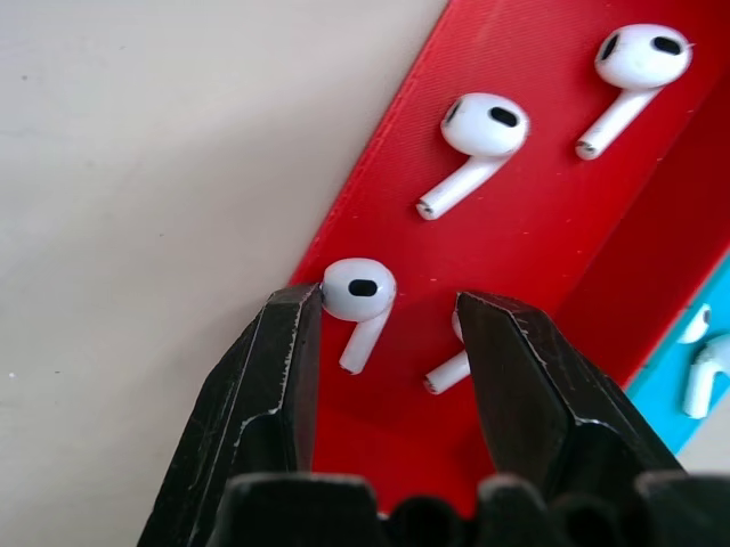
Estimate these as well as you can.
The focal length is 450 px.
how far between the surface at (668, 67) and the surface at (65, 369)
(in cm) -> Somewhere around 15.6 cm.
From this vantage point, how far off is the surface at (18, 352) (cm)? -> It's roughly 10.6 cm from the lens.
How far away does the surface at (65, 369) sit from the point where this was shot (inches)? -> 4.3 in.
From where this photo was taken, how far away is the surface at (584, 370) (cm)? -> I'd estimate 7.0 cm.
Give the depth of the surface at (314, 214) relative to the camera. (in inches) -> Roughly 4.2 in.
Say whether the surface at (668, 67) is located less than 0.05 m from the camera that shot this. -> Nope
